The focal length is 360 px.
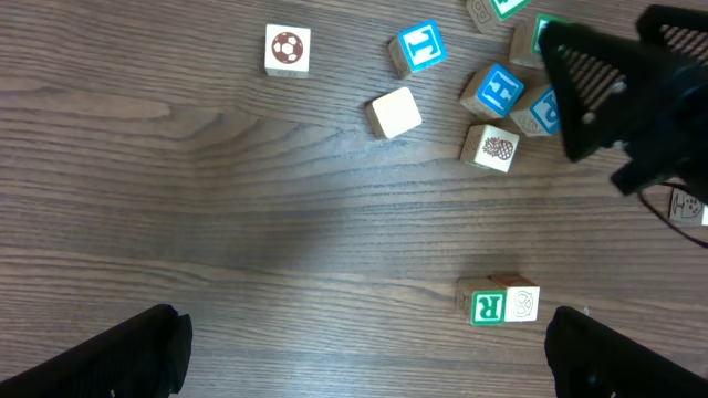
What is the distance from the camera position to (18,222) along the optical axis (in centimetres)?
26.7

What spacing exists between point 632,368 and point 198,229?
0.282 meters

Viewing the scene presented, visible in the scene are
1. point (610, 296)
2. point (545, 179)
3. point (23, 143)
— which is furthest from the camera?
point (610, 296)

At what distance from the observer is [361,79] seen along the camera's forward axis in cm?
28.8

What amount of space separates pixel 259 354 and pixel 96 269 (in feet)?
0.479

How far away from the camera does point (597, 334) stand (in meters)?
0.074

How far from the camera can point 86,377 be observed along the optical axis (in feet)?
0.222

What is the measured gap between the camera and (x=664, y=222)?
344 millimetres

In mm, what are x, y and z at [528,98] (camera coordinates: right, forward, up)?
(139, 286, 82)

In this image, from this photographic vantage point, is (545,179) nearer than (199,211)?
No

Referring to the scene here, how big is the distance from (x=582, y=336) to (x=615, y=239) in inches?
13.03

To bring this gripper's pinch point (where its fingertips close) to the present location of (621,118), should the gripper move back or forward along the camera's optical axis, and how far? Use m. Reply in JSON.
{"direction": "forward", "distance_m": 0.075}

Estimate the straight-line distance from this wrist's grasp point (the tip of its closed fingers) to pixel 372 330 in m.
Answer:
0.237

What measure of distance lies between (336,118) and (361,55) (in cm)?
5.3

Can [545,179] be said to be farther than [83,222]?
Yes

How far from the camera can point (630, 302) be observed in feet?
1.151

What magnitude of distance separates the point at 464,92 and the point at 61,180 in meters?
0.322

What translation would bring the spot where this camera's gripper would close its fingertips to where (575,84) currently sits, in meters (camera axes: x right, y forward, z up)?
(0.125, 0.106, 0.099)

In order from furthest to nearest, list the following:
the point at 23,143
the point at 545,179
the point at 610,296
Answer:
1. the point at 610,296
2. the point at 545,179
3. the point at 23,143

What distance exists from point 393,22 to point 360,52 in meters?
0.036

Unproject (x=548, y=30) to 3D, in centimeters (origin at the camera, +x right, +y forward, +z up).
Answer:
(11.3, 20.9, 10.0)

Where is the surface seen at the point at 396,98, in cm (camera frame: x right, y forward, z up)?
(3.0, 26.2, 7.4)

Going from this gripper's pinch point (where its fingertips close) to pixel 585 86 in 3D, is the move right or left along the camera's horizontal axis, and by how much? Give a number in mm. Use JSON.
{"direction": "right", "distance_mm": 128}

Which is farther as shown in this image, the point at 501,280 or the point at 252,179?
the point at 501,280

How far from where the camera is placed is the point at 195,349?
0.298 metres

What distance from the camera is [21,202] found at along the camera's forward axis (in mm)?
266

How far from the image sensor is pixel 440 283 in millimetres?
320
